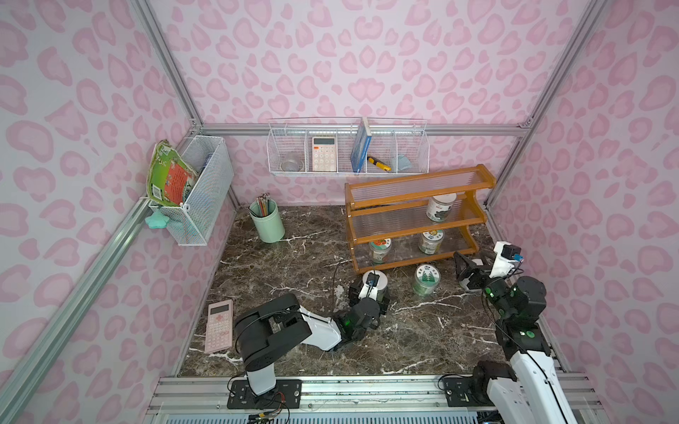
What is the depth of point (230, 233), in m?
1.156
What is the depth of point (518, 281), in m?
0.570
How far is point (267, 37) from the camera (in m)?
0.777
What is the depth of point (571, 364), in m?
0.827
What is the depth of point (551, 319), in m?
0.895
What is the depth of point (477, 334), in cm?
85.2
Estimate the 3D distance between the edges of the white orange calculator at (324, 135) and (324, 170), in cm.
12.5
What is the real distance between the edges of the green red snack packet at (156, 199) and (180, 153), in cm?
16.6
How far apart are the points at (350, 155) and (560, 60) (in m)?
0.714
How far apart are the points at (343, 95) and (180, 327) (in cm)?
95.1
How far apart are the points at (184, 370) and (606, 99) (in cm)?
141.7
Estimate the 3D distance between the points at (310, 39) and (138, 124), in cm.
53.9
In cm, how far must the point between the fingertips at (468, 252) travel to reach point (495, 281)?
11.9
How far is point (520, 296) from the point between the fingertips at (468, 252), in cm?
20.8
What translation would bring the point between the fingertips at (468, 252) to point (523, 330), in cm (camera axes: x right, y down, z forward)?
3.5, 14.8, -18.6
